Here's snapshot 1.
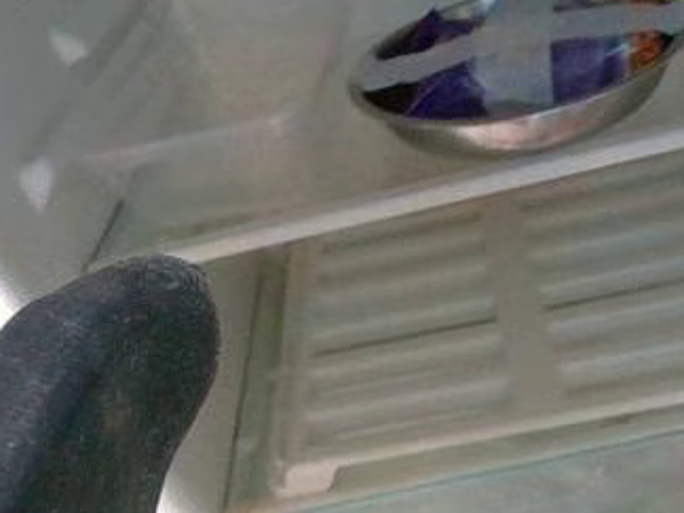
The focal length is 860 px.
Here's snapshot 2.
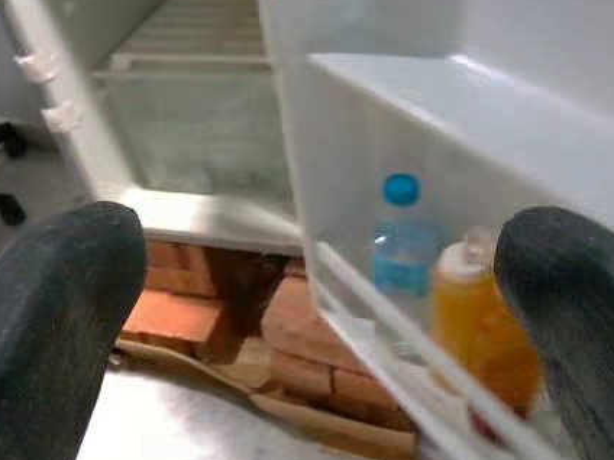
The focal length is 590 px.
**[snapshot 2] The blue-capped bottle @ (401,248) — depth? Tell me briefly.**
Around 54 cm.

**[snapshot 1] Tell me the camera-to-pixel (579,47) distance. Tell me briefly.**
Somewhere near 38 cm.

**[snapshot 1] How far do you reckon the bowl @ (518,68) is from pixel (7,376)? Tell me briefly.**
Estimated: 35 cm.

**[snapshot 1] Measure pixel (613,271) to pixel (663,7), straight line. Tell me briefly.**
Best guess: 19 cm.

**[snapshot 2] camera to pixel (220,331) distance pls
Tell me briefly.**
102 cm from the camera.

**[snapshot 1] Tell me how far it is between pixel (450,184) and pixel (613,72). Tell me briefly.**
Estimated: 9 cm.

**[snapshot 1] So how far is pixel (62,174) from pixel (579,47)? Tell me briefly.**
Roughly 24 cm.

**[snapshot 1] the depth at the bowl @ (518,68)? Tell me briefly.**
Somewhere near 39 cm.

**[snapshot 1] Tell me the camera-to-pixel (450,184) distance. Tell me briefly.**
It's about 38 cm away.

